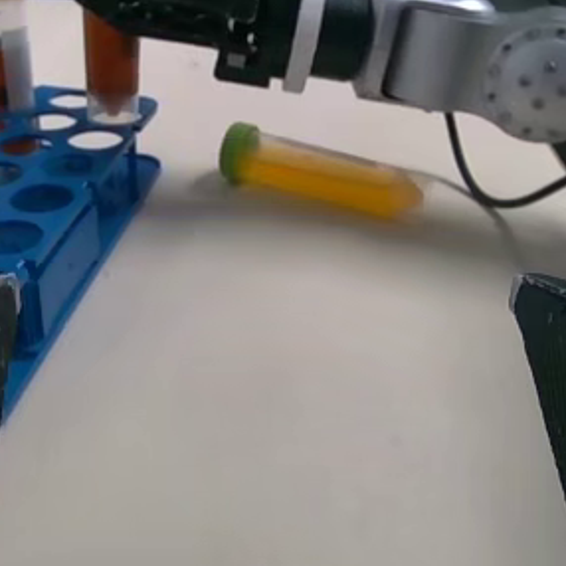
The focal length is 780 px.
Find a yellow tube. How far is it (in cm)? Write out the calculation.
Location: (262, 161)
Endpoints: (222, 149), (420, 198)
Size in the image = sqrt((420 - 222)**2 + (198 - 149)**2) = 204 px
Physical size ~ 11.0 cm
Depth = focal length * physical size / size in the image = 780 * 11.0 / 204 = 42.1 cm
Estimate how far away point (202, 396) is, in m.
0.292
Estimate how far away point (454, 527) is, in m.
0.240
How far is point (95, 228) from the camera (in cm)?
35.6
